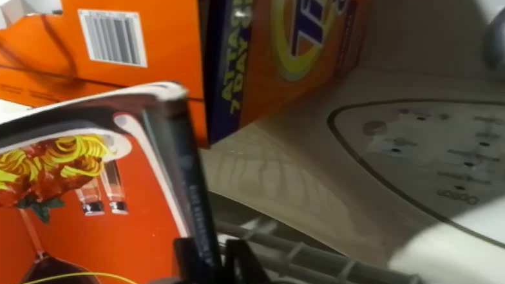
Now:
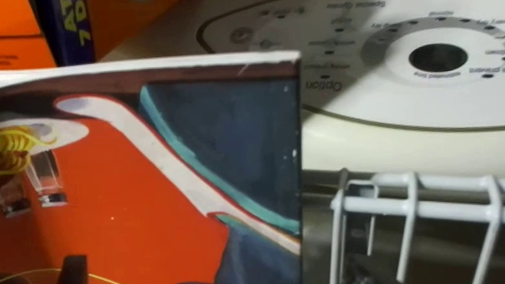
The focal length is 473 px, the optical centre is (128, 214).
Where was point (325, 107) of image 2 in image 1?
[454, 219]
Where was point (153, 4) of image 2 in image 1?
[298, 85]
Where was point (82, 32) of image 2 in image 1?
[234, 102]
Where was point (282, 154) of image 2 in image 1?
moved
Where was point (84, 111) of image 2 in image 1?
moved
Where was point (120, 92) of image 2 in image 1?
moved
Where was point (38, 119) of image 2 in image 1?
moved
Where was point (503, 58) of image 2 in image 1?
out of view
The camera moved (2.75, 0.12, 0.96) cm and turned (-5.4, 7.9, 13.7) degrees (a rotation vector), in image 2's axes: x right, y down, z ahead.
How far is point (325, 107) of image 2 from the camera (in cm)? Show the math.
Same point in image 1: (454, 219)
Lens distortion: small
Without the rotation = (454, 219) rotated by (5.4, -7.9, -13.7) degrees = (356, 111)
Parallax in x = 356 - 325 = 31 px
Pixels from centre = 356 - 128 = 228 px
Depth = (focal length * move right - pixels from centre * move ahead) / parallax = (473 * 2.75 - 228 * 0.96) / 31 = (1300.75 - 218.88) / 31 = 1081.87 / 31 = 34.9 cm
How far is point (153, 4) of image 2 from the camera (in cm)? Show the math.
Same point in image 1: (298, 85)
Lens distortion: small
Without the rotation = (298, 85) rotated by (5.4, -7.9, -13.7) degrees = (192, 12)
Parallax in x = 192 - 153 = 39 px
Pixels from centre = 192 - 128 = 64 px
Depth = (focal length * move right - pixels from centre * move ahead) / parallax = (473 * 2.75 - 64 * 0.96) / 39 = (1300.75 - 61.44) / 39 = 1239.31 / 39 = 31.8 cm
